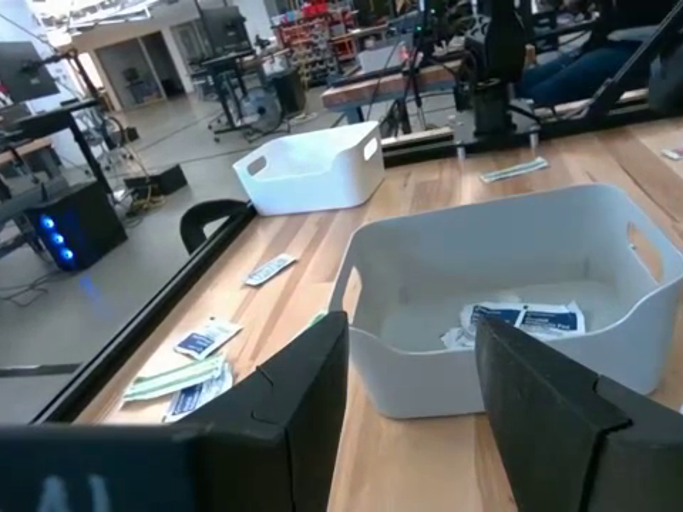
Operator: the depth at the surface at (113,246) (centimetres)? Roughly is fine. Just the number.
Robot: 350
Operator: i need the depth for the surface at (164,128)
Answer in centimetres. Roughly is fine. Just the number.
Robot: 458
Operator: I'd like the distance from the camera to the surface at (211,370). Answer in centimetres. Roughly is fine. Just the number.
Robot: 40
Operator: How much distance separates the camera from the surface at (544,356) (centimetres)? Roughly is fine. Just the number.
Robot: 8
